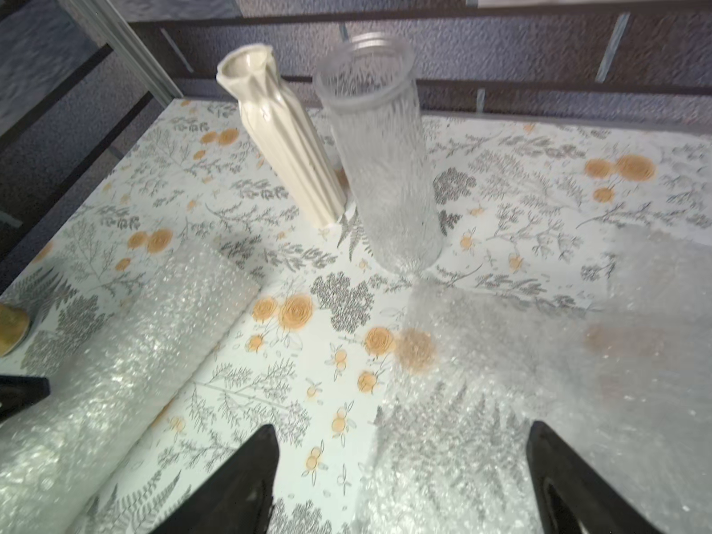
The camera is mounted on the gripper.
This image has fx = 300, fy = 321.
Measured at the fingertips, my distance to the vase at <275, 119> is 28.4 cm.
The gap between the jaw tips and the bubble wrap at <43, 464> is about 33.6 cm.
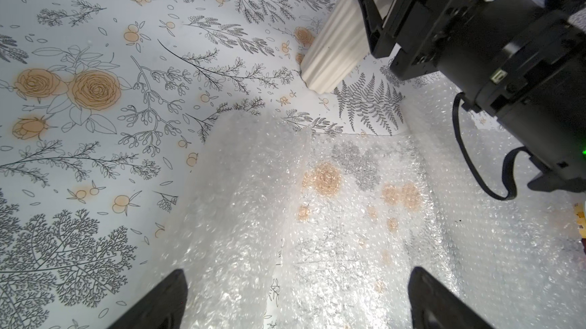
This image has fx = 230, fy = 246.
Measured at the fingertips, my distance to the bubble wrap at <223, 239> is 8.5 cm.
